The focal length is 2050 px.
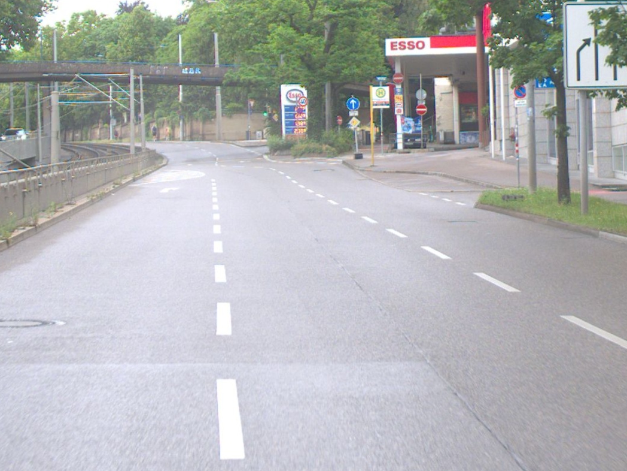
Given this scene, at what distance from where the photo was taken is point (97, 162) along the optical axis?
5432 cm

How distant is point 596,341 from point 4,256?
40.5ft

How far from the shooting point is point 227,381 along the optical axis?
13.1 m

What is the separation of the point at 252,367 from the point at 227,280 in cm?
866

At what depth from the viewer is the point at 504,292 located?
21257 mm

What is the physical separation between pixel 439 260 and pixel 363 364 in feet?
40.8

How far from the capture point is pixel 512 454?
10203 mm

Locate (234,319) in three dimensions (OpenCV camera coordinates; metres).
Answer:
(-0.68, 0.72, 17.65)

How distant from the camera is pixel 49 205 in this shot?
39.3 meters

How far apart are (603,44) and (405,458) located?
28614 mm

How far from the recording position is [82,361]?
14.3 m

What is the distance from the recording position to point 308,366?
46.3 feet

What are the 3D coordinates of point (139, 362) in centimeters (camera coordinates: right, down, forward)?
(-122, 88, 1436)

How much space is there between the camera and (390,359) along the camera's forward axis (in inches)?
569

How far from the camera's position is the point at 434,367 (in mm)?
14065

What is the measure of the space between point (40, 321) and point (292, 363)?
389 centimetres

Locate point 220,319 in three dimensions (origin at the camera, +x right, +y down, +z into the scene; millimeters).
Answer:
(-801, 720, 17637)
